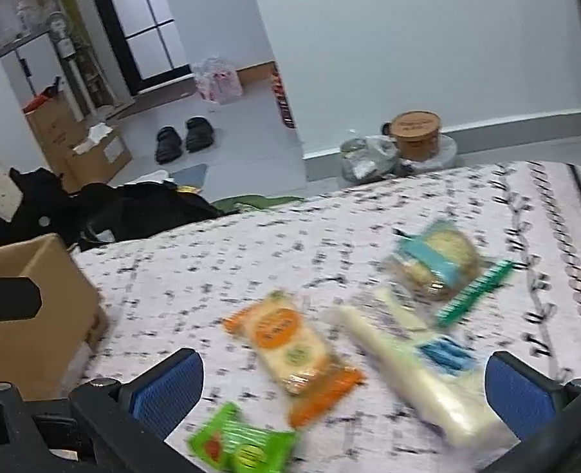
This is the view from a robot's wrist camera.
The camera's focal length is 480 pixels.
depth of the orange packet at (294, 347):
27.3 cm
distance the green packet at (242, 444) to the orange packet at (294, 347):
6.5 cm
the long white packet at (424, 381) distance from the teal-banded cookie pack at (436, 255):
10.2 cm
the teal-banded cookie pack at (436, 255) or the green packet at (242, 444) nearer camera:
The green packet
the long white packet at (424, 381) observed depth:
21.6 cm
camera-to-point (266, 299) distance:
31.7 cm
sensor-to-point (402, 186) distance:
40.7 cm
